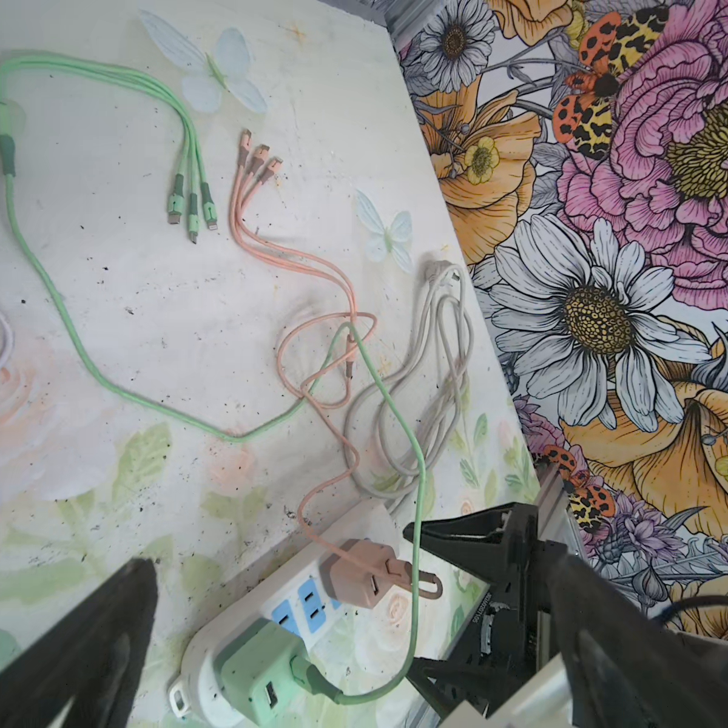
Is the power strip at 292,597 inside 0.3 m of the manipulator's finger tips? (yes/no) yes
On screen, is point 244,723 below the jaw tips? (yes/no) yes
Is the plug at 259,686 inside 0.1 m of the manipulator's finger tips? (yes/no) no
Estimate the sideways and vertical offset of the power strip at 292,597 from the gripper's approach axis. 0.048 m left, then 0.194 m down
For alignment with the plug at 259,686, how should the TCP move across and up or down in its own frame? 0.054 m left, then 0.163 m down
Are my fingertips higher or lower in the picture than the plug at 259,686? higher
